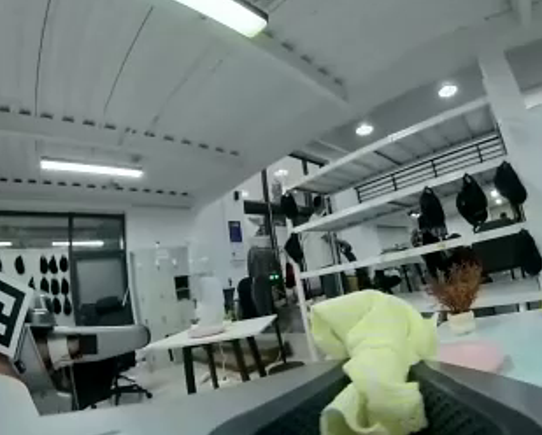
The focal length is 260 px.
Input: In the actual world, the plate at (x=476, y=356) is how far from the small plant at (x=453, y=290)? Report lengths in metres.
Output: Approx. 0.278 metres.
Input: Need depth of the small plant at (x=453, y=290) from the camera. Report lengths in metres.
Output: Approx. 0.744 metres.
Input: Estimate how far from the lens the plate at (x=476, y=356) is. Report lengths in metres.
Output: Approx. 0.518 metres.
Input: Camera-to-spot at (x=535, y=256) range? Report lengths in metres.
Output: Approx. 0.896 metres.
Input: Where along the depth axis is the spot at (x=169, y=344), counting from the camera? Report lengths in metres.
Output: Approx. 1.594 metres.
